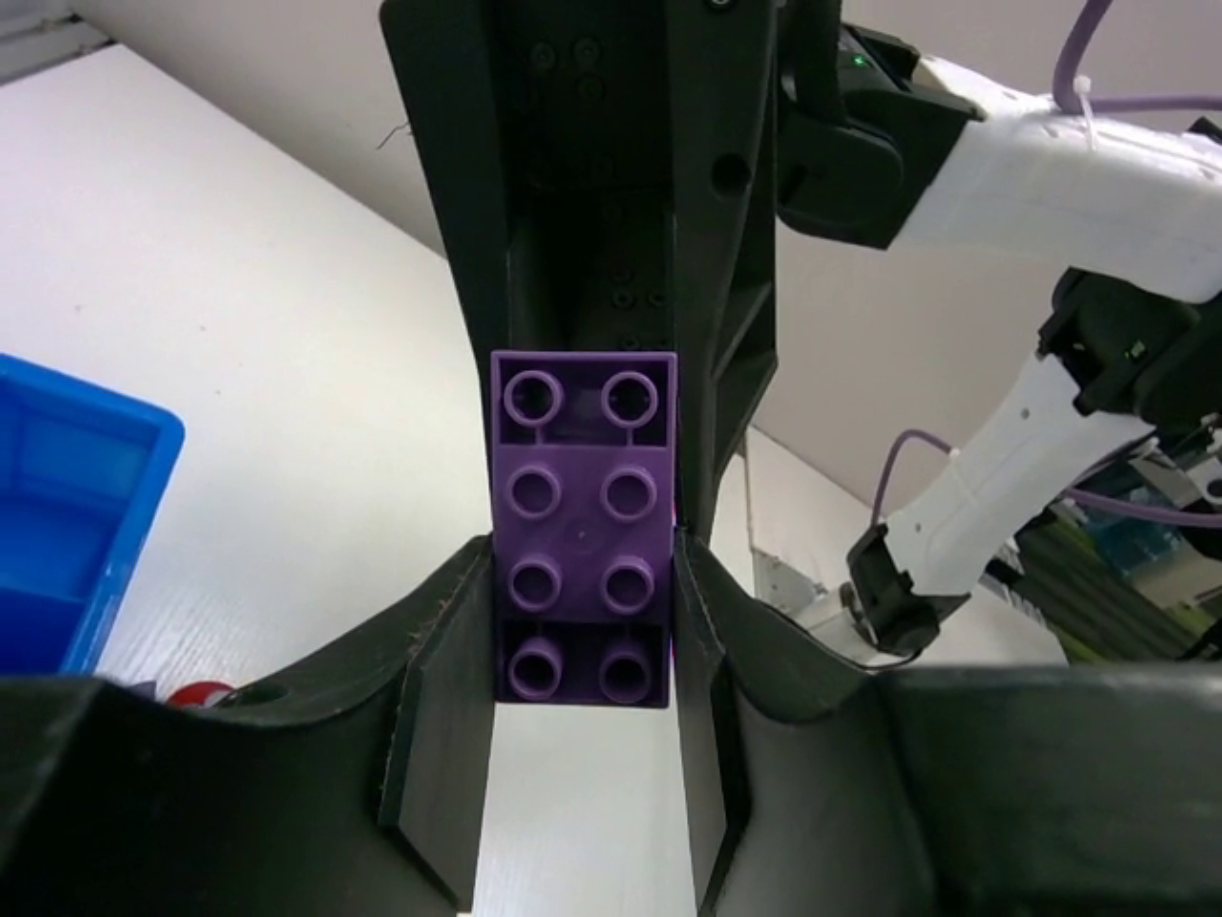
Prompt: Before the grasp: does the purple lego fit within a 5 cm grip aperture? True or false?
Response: True.

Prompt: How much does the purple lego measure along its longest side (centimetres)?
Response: About 5.9 cm.

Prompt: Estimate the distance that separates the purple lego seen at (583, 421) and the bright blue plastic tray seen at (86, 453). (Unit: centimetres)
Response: About 32.8 cm.

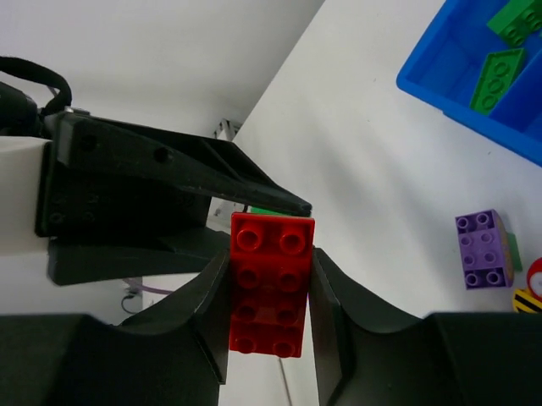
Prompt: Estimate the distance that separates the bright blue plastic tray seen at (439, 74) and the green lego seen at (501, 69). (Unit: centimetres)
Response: About 5.5 cm.

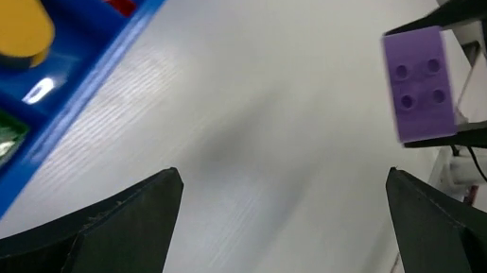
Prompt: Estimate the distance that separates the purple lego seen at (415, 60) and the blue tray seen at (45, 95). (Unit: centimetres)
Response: About 25.4 cm.

